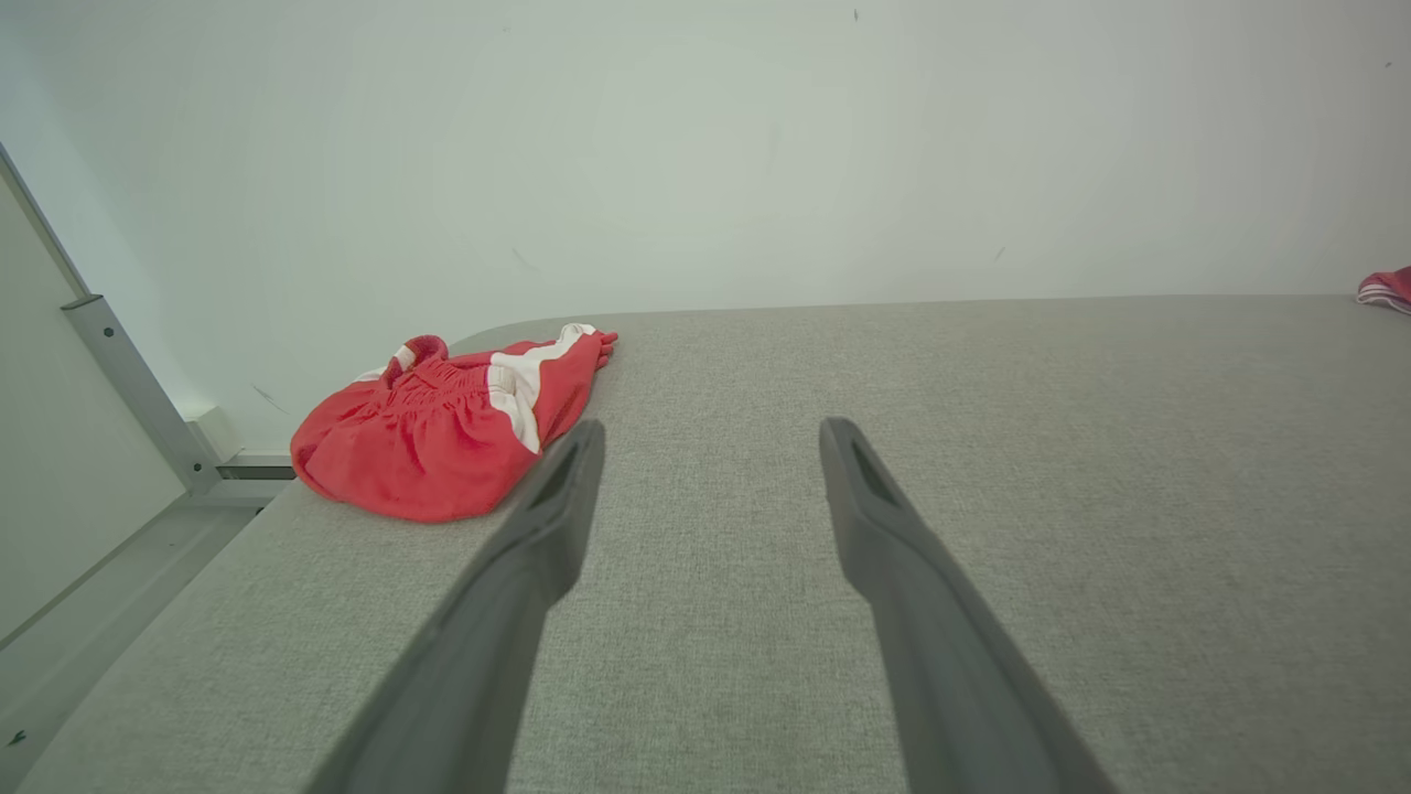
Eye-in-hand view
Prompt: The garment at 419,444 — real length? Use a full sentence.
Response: End to end, the garment at 419,444 spans about 18.7 cm.

